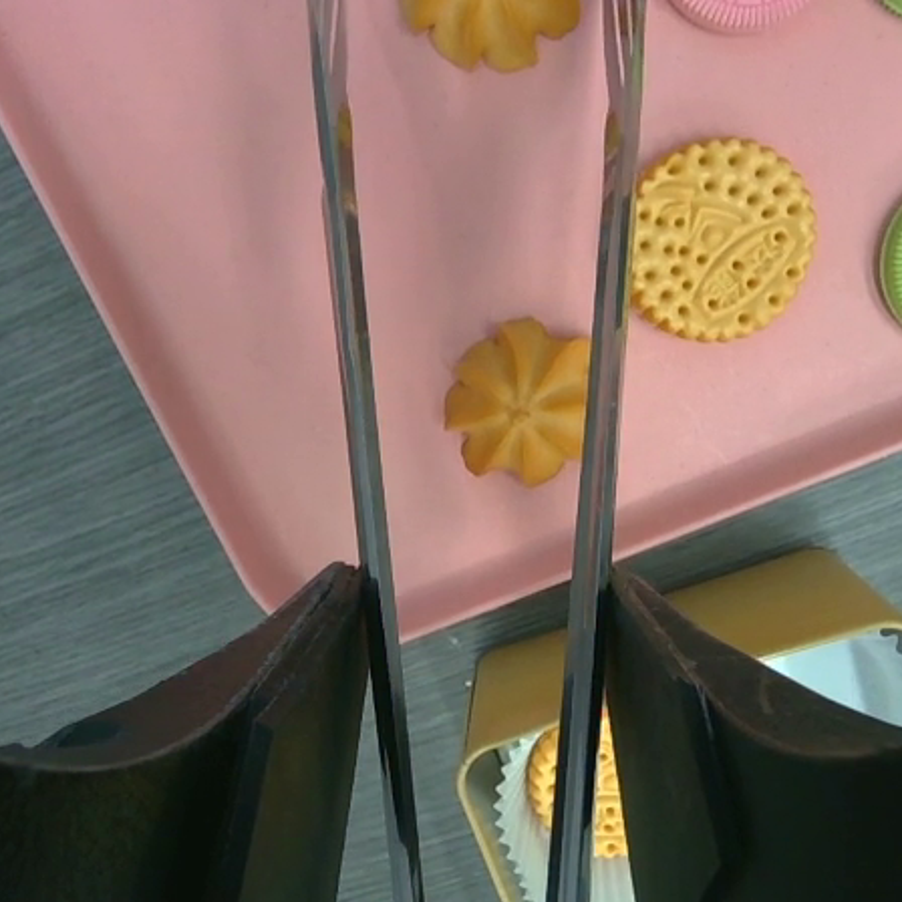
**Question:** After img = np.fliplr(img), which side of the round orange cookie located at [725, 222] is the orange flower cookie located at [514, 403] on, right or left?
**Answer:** right

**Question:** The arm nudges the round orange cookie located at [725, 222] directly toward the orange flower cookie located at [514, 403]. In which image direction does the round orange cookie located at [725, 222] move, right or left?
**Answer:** left

